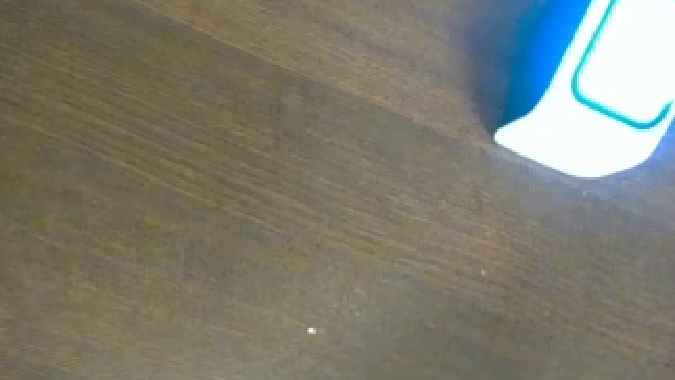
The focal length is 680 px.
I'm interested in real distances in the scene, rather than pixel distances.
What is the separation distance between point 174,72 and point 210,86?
0.03 meters

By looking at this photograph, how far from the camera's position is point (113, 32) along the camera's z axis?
0.42 m

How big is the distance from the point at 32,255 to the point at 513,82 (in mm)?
359

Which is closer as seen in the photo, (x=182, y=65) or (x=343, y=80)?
(x=182, y=65)

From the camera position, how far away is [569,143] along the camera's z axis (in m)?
0.49

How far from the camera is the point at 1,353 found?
0.38 m

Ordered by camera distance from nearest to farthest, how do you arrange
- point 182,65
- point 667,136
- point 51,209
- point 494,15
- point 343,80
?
1. point 51,209
2. point 182,65
3. point 343,80
4. point 494,15
5. point 667,136

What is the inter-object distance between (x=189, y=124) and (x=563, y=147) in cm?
25.7

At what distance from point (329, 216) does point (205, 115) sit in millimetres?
107

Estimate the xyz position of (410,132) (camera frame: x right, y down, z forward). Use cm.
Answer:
(4.8, -4.0, 49.1)

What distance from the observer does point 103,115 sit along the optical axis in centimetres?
41.1

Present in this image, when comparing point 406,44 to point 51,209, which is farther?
point 406,44

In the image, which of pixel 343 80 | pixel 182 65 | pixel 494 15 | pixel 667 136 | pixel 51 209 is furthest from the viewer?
pixel 667 136

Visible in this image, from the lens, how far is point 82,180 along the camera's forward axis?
0.40 meters

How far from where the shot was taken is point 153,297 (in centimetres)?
41.5

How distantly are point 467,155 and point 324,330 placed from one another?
162mm

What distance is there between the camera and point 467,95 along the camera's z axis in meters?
0.51

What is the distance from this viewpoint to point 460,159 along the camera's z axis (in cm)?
50.5

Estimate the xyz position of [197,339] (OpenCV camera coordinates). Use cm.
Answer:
(-9.0, 9.5, 42.4)

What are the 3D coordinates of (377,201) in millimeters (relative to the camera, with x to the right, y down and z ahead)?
(25, 8, 478)

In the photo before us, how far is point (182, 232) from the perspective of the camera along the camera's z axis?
425 millimetres

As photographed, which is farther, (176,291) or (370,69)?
(370,69)

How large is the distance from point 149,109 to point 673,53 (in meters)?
0.34
